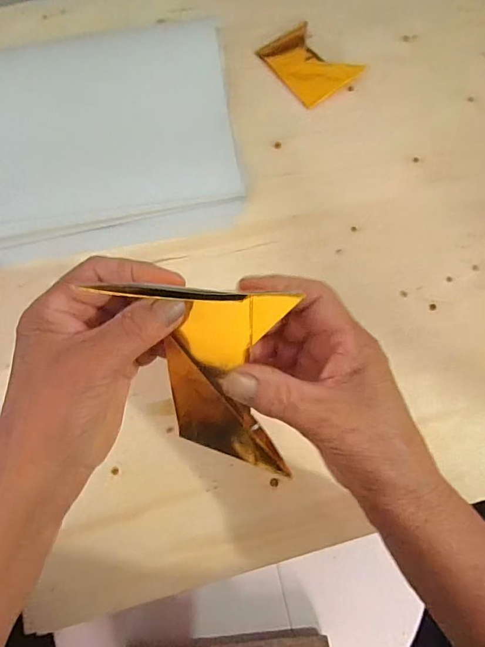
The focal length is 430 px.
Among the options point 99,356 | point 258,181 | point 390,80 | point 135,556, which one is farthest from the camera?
point 390,80

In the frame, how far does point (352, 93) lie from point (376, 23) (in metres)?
0.106

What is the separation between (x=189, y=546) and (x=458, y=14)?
624 millimetres

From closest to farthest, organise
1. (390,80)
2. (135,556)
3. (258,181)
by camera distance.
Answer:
(135,556) < (258,181) < (390,80)

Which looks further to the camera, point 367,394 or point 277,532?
point 277,532

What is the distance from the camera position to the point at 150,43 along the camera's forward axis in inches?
17.92

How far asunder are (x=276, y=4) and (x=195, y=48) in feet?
0.411

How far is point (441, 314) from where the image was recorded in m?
0.390

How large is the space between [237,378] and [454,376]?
0.856 feet

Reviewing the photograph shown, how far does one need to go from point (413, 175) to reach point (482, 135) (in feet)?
0.313

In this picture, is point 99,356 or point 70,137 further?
point 70,137

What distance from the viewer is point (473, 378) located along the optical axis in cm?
37.6

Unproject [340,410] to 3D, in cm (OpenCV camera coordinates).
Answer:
(4.7, 4.1, 20.3)

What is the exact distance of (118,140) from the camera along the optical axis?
431mm

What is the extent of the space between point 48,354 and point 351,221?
31.4 cm

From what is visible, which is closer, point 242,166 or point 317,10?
point 242,166

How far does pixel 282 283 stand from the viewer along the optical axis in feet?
0.742

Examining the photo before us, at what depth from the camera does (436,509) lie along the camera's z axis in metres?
0.212

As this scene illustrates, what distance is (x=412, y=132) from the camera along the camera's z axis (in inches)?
17.56

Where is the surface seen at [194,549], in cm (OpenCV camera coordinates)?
(-3.8, 18.0, 33.9)

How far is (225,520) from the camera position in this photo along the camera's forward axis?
34.3 cm

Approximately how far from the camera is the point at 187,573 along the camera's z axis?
13.25 inches

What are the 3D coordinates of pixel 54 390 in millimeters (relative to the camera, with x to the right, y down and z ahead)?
(-85, 30, 193)
